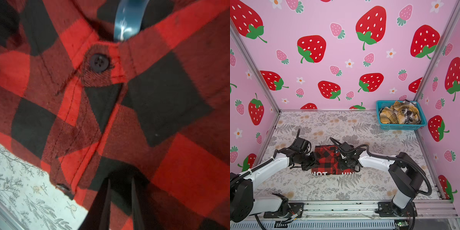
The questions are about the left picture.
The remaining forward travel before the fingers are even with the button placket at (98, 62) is 2.5 cm.
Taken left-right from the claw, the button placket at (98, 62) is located 1.3 cm to the left.
